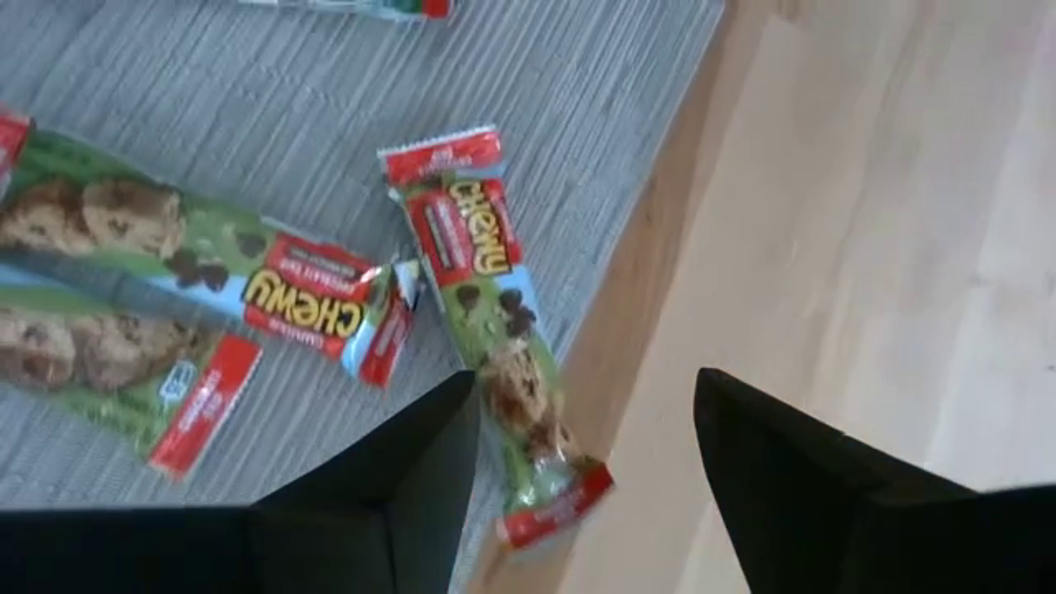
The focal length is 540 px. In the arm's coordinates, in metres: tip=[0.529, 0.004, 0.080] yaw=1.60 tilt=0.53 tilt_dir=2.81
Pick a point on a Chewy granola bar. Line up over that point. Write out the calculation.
Chewy granola bar: at (495, 315)
Going straight down, the gripper lands at: (525, 382)
Error right in the picture ≈ -0.010 m
Error up in the picture ≈ 0.021 m
Picture right, in the arm's axes = (cos(yaw), sin(yaw)) = (cos(1.60), sin(1.60)) = (-0.029, 1.000)
Picture up, in the arm's axes = (-sin(yaw), cos(yaw)) = (-1.000, -0.029)
Move = error right × picture right + error up × picture up = -0.010 × (-0.029, 1.000) + 0.021 × (-1.000, -0.029) = (-0.021, -0.011) m
New position = tip + move = (0.529, 0.004) + (-0.021, -0.011) = (0.508, -0.007) m
Distance to move = √((-0.021)² + (-0.011)²) = 0.024 m
Lined up before the move (within 0.02 m)? 0.024 ≥ 0.02, so no
